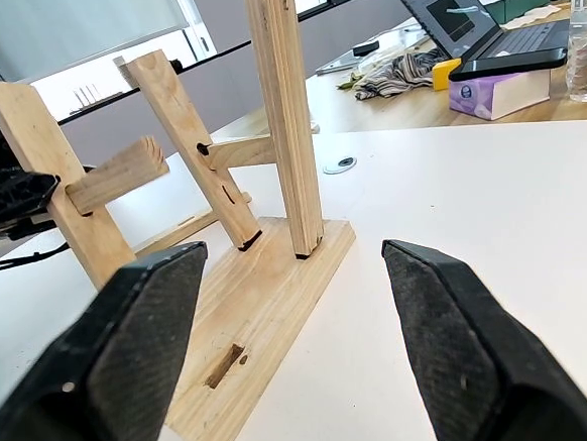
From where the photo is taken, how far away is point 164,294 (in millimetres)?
73

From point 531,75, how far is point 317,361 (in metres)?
0.53

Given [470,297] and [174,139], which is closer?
[470,297]

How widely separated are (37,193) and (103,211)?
5.1 centimetres

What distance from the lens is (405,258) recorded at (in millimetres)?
85

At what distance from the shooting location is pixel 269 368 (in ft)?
0.78

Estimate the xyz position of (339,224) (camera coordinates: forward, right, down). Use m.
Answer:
(0.338, 0.051, 0.005)

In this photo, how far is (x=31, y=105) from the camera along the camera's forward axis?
0.27 m

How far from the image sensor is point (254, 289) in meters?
0.30

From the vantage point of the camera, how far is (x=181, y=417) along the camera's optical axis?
21.0cm

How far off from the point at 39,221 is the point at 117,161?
0.400 ft

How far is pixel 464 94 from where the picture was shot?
0.55 metres

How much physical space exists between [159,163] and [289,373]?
19.4cm

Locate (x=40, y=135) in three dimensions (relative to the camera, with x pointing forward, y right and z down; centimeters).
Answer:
(26.9, -22.1, -7.4)

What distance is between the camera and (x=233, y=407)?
0.21m

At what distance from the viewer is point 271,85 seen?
22.9cm

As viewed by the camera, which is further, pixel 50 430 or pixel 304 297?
pixel 304 297

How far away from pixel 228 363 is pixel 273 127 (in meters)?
0.19

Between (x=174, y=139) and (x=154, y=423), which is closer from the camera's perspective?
(x=154, y=423)

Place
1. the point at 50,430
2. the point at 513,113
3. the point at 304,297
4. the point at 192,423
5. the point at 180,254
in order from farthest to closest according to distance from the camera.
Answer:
the point at 513,113, the point at 304,297, the point at 192,423, the point at 180,254, the point at 50,430

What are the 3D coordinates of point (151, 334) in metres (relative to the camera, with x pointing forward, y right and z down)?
(0.066, -0.031, 0.025)

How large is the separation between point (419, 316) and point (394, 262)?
0.073 ft

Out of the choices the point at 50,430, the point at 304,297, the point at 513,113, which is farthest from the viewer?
the point at 513,113
